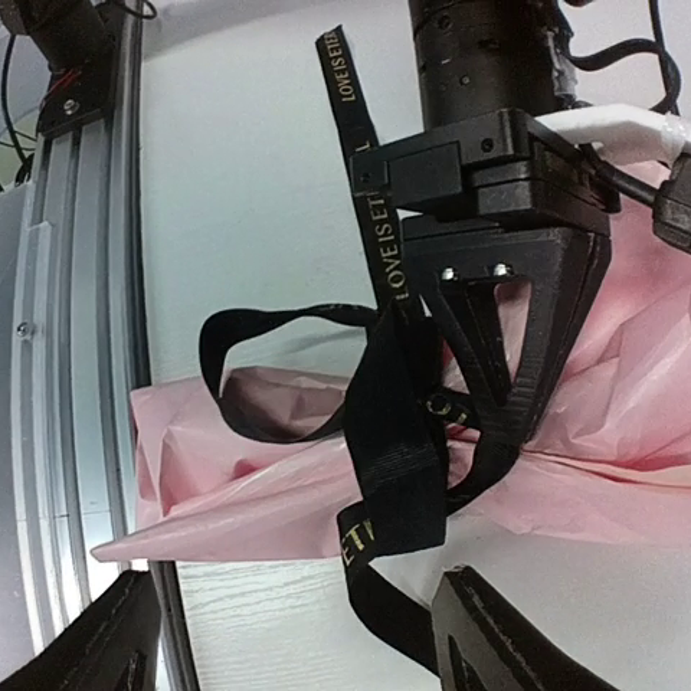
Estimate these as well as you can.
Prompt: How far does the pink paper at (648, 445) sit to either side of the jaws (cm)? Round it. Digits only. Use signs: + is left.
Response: -13

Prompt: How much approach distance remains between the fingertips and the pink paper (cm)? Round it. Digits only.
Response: 6

